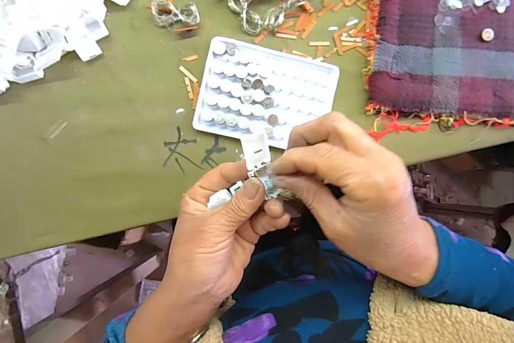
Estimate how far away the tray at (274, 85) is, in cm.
28.8
